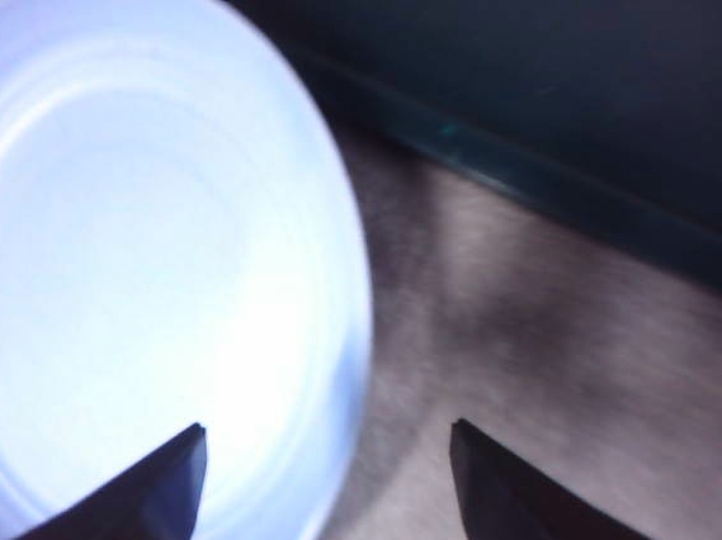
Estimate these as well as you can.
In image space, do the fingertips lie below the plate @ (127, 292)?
yes
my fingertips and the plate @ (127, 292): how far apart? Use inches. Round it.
4 inches
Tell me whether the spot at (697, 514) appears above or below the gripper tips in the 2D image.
below
